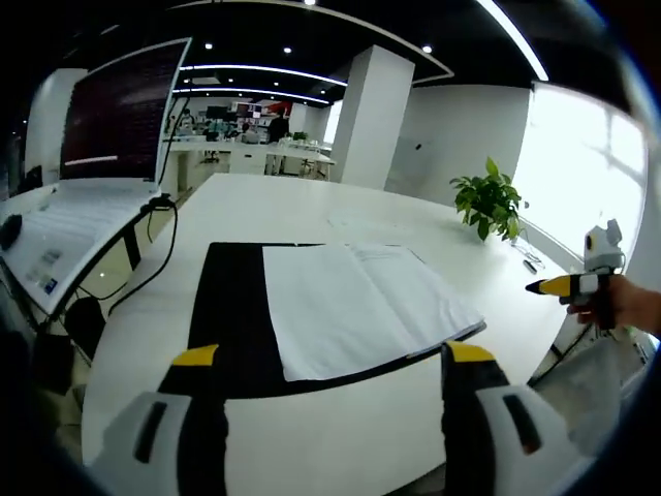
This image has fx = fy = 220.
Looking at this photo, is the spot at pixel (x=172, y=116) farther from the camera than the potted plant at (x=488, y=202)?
Yes

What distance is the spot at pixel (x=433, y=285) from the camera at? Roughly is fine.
Roughly 41 cm.

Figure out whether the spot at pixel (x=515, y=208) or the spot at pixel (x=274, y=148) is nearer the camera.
The spot at pixel (x=515, y=208), I think.

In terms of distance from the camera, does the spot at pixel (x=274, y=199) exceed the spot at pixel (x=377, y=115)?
No

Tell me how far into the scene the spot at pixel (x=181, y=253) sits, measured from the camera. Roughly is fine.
About 35 cm.

